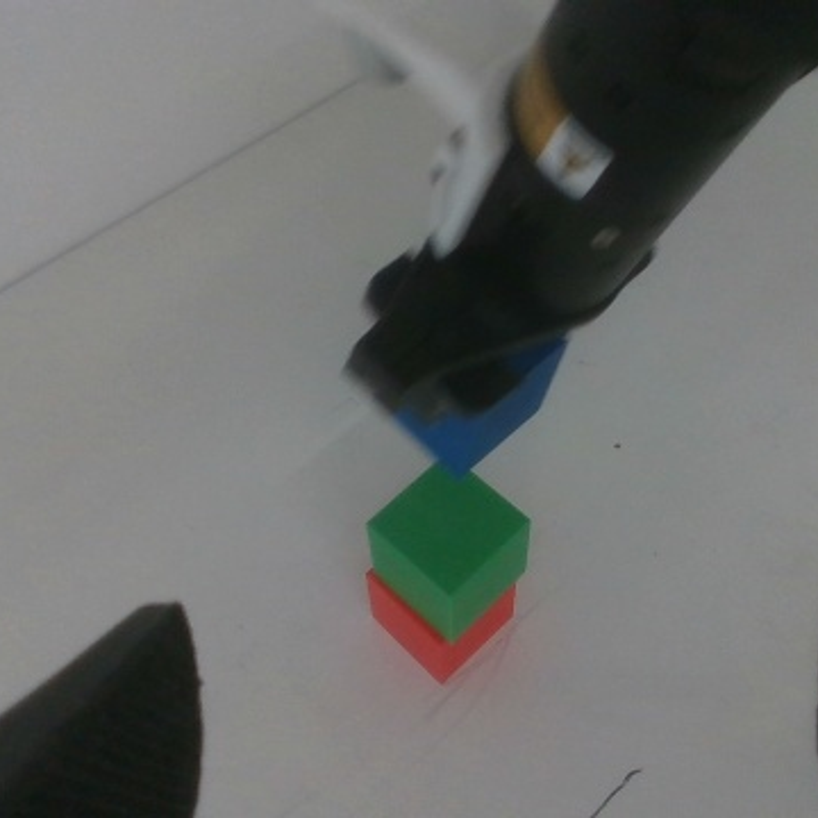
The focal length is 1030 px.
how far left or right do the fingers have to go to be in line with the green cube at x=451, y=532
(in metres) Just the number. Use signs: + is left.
0.017
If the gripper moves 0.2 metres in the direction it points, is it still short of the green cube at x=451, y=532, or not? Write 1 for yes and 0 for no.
1
